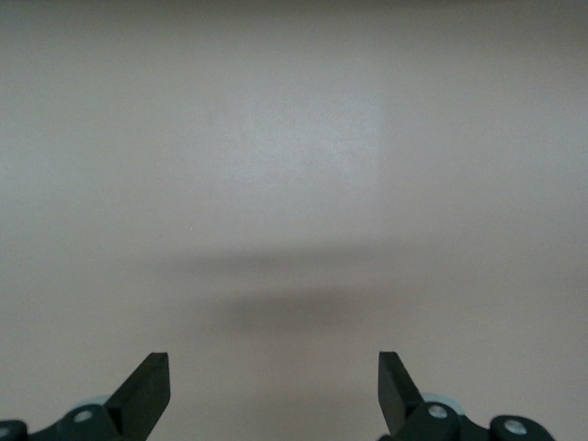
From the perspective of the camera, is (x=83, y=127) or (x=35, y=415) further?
(x=35, y=415)

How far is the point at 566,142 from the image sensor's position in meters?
0.510

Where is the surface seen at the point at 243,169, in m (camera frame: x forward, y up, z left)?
(0.510, 0.079, 0.076)

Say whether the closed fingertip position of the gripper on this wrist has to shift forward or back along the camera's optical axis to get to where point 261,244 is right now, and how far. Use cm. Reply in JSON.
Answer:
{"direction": "forward", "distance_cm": 35.5}

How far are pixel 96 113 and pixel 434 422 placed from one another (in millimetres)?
558

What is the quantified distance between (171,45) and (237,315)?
0.397 metres

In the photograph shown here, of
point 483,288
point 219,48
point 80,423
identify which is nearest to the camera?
point 80,423

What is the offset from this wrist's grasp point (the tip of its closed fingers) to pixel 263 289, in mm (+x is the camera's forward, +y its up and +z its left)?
(361, -34, 39)

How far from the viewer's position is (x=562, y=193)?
51.6 centimetres

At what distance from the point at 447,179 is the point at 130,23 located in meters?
0.498

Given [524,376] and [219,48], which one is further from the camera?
[524,376]

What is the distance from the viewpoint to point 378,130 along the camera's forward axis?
1.662ft

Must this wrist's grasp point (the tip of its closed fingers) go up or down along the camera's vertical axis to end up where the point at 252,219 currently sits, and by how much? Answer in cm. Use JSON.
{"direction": "up", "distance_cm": 7.0}

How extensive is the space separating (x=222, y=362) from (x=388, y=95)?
0.460 metres

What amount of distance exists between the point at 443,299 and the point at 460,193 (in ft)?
0.519

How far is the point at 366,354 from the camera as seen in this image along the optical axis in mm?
535

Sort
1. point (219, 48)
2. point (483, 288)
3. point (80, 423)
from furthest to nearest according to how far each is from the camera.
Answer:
point (483, 288) → point (219, 48) → point (80, 423)

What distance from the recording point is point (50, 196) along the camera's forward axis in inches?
20.11

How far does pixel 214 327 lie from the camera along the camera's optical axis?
53.0cm

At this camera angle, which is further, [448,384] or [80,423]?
[448,384]

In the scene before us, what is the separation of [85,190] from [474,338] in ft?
2.017

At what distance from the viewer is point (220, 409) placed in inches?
21.28

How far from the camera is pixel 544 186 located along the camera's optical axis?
51.5 centimetres

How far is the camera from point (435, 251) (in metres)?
0.522

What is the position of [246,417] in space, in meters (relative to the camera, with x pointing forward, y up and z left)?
(0.542, -0.296, 0.077)

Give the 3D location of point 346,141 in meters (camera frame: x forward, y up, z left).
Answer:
(0.508, 0.119, -0.071)

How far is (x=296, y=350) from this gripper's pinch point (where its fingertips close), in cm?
39.1
